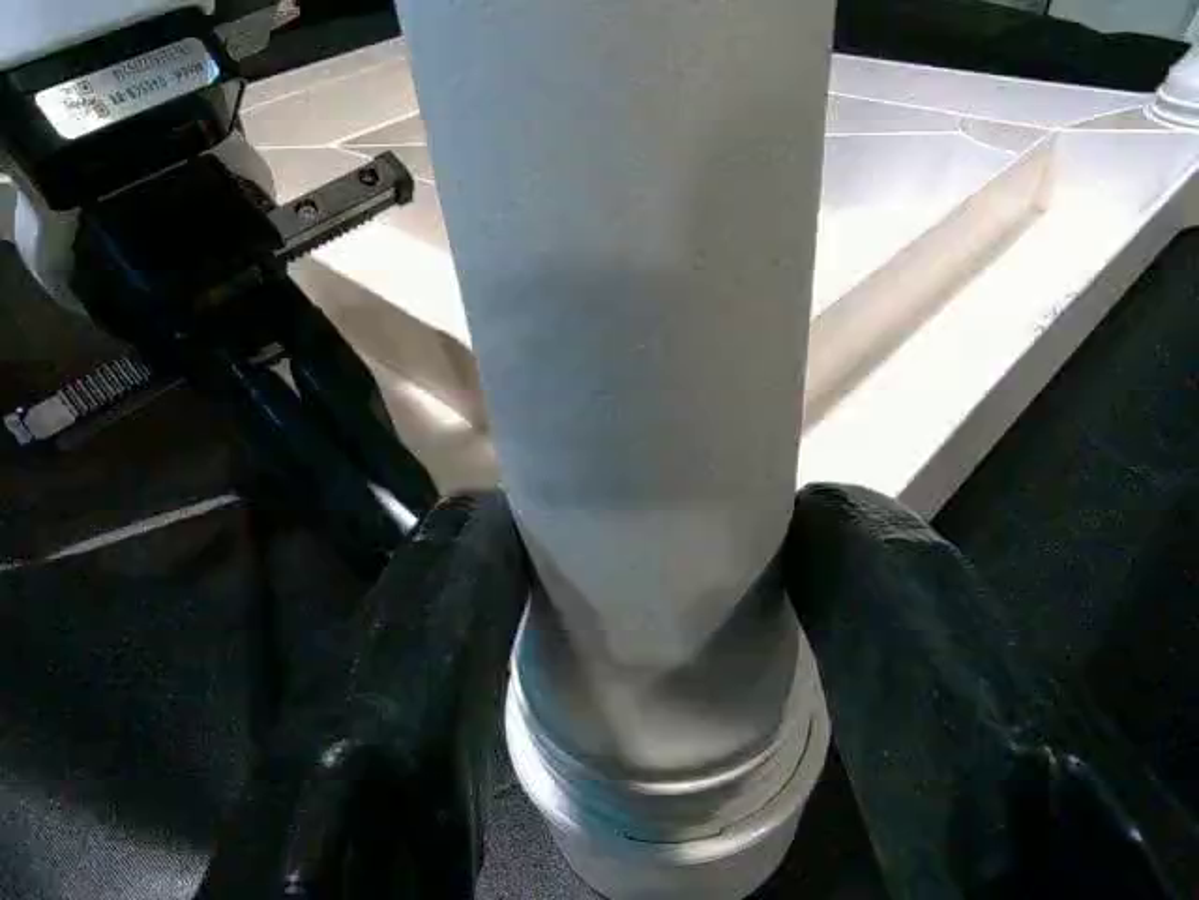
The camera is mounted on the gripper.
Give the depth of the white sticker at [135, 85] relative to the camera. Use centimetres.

Close to 18.0 centimetres.

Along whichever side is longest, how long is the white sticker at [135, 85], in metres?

Roughly 0.040 metres at its longest.

